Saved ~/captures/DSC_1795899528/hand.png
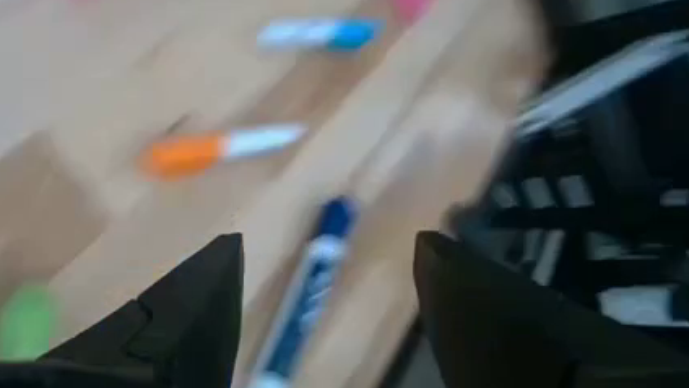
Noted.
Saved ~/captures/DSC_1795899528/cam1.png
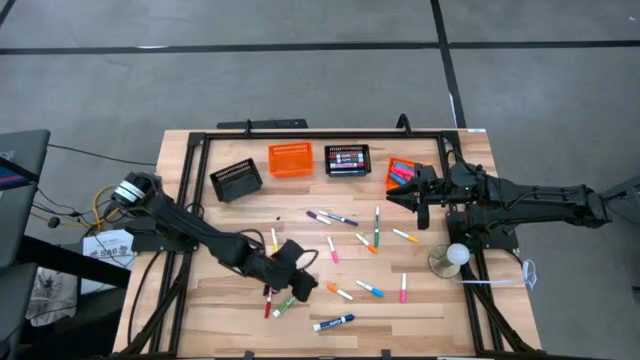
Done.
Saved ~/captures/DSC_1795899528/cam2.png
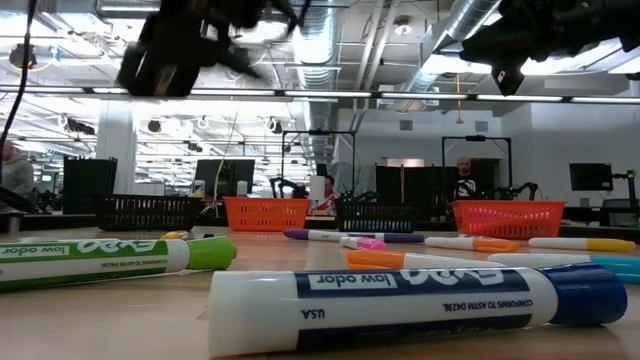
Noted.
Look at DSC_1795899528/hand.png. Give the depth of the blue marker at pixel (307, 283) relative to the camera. 26.8 cm
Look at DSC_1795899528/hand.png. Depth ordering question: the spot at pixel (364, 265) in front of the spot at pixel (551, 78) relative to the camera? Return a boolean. True
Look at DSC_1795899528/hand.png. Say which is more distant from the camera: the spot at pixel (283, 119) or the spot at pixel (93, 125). The spot at pixel (283, 119)
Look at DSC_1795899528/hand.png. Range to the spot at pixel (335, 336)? 29.9 cm
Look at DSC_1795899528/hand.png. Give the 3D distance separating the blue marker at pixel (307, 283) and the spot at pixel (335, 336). 4.9 cm
